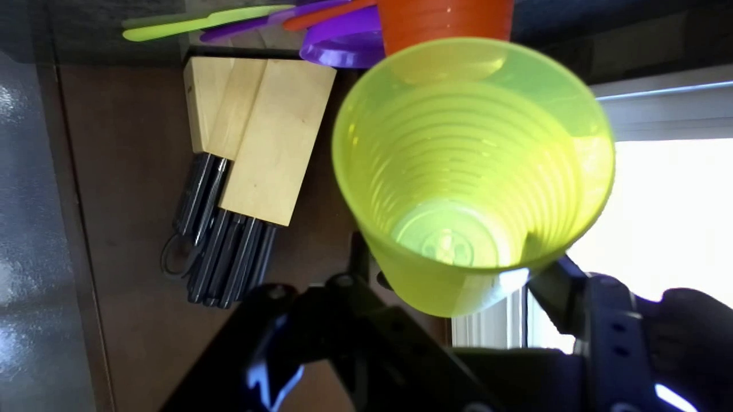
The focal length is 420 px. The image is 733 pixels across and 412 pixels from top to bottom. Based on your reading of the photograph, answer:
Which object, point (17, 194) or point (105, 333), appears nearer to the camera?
point (17, 194)

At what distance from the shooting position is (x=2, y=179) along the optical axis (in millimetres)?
524

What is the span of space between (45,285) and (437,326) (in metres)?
0.62

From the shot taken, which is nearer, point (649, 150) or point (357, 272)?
point (357, 272)

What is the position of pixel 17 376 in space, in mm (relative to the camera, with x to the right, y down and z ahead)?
(-468, 224, 559)

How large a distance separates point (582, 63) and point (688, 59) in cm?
12.5

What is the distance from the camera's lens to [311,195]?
2.329 feet

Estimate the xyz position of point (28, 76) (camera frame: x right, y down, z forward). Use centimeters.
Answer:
(-41.9, -16.2, 51.7)

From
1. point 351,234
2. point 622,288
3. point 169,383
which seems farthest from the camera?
point 351,234

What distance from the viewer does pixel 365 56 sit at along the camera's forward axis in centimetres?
51.2

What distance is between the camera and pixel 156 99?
23.03 inches

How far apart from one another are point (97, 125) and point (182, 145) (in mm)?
105

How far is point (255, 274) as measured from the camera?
56.8cm

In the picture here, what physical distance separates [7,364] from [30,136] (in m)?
0.30

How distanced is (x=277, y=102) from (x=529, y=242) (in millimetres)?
448

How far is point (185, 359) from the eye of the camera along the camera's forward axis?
2.113 ft

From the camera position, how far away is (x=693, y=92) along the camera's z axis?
1.483ft

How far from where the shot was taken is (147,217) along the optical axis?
1.952 feet

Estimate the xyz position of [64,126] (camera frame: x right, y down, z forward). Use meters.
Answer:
(-0.393, -0.104, 0.542)

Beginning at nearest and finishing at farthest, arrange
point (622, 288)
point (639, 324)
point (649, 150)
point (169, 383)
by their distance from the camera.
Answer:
1. point (639, 324)
2. point (622, 288)
3. point (649, 150)
4. point (169, 383)

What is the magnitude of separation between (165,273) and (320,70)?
351 mm

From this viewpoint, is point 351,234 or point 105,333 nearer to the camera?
point 105,333

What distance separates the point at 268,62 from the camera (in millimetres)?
531
